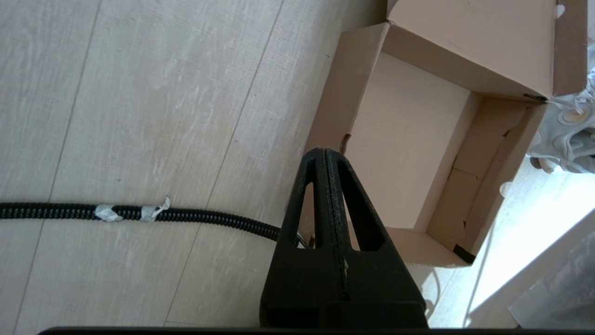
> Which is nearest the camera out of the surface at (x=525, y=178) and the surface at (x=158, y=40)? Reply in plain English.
The surface at (x=158, y=40), by the look of it.
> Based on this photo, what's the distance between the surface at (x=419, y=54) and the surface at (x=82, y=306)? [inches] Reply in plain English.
approx 25.0 in
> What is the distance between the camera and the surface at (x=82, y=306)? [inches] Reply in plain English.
About 18.2 in from the camera.
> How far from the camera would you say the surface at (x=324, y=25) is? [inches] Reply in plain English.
That's 17.8 in.
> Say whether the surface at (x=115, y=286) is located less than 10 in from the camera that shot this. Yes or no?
no
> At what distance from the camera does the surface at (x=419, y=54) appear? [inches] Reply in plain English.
Depth: 17.3 in.
